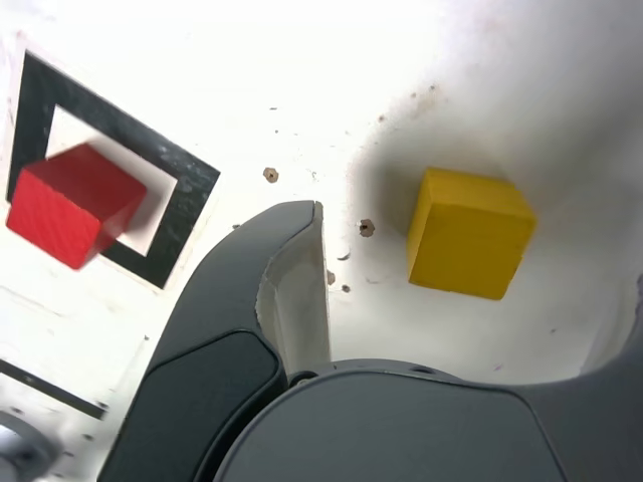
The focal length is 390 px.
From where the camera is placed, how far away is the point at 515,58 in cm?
15.3

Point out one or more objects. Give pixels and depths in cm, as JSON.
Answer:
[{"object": "red cube", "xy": [71, 204], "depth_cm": 17.6}, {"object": "yellow cube", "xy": [468, 232], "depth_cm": 15.0}]

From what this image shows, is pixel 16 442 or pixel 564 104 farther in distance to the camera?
pixel 16 442

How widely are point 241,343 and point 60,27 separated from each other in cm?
18.8

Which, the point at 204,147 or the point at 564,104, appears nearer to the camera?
the point at 564,104

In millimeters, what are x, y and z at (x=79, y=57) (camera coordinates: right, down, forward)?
(-112, -86, 182)

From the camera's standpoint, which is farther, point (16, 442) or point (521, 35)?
point (16, 442)

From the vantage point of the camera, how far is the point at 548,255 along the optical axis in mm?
193

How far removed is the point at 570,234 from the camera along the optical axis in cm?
18.5

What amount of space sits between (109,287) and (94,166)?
9.5cm

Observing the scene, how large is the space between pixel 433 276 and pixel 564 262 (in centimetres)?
8.0

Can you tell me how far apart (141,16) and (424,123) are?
132mm

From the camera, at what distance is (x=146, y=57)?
177mm

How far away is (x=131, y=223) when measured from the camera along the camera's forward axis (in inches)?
8.95

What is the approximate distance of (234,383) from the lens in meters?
0.065

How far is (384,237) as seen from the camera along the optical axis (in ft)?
0.668

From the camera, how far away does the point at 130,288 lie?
0.839 ft

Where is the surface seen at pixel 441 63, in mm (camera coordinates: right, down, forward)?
(50, -72, 158)
